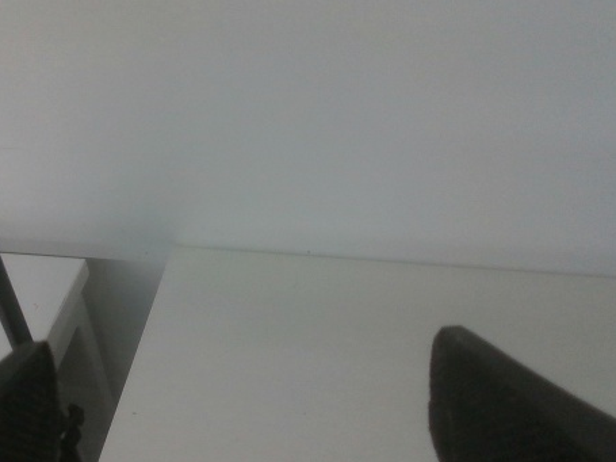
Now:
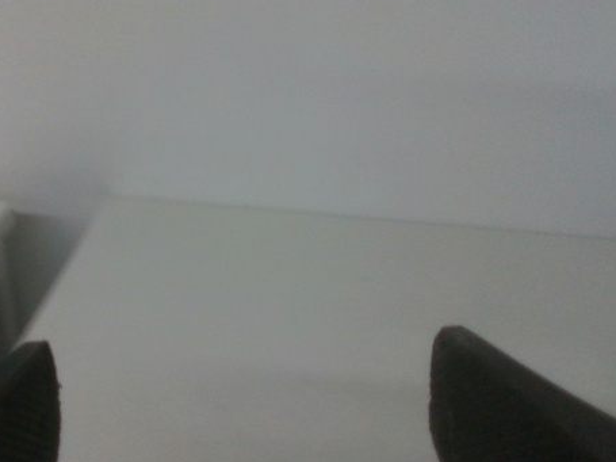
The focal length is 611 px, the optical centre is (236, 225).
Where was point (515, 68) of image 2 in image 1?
[602, 127]
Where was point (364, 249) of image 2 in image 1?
[438, 309]
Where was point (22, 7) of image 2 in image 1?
[85, 90]
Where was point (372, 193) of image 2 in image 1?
[446, 243]
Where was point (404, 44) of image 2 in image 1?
[478, 108]
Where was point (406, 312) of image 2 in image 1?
hidden
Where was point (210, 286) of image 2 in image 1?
[285, 363]
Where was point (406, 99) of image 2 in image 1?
[481, 159]
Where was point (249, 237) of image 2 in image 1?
[321, 297]
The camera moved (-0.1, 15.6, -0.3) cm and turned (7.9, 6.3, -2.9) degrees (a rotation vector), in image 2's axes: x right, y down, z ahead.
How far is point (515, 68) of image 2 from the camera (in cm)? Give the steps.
In image 1: (602, 127)
Lens distortion: small
With the camera's turn undone = (602, 127) rotated by (-7.9, -6.3, 2.9) degrees = (515, 231)
Disparity in y = 231 - 68 = 163 px
Pixels from centre = 231 - 225 = 6 px
Depth = (focal length * move down - pixels from centre * move ahead) / disparity = (611 * 15.6 - 6 * (-0.3)) / 163 = (9531.6 - (-1.8)) / 163 = 9533.4 / 163 = 58.5 cm
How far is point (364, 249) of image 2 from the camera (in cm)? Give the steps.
In image 1: (438, 309)
Lens distortion: small
With the camera's turn undone = (438, 309) rotated by (-7.9, -6.3, 2.9) degrees = (364, 402)
Disparity in y = 402 - 249 = 153 px
Pixels from centre = 402 - 225 = 177 px
Depth = (focal length * move down - pixels from centre * move ahead) / disparity = (611 * 15.6 - 177 * (-0.3)) / 153 = (9531.6 - (-53.1)) / 153 = 9584.7 / 153 = 62.6 cm
